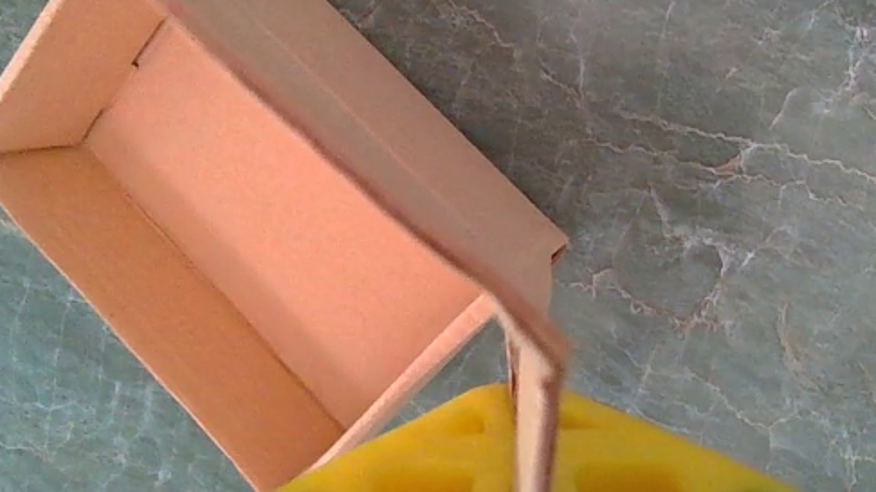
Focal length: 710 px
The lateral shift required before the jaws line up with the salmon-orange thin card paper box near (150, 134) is 123 mm to the left.
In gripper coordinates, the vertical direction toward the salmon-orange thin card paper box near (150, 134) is down.
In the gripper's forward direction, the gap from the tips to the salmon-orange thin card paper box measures 143 mm.
